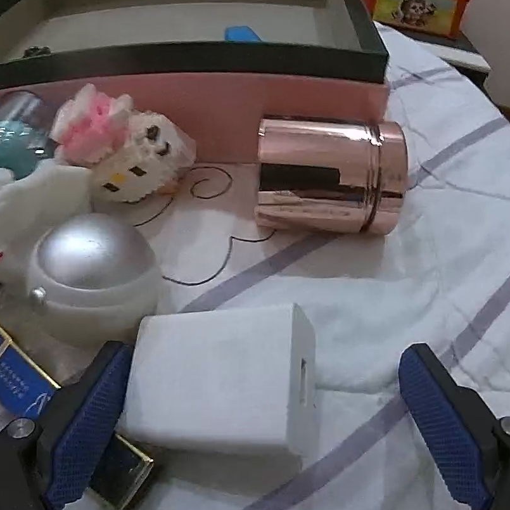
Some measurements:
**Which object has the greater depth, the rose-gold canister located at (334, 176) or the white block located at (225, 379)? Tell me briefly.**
The rose-gold canister.

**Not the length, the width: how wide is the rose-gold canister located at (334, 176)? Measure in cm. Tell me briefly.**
5.0 cm, roughly.

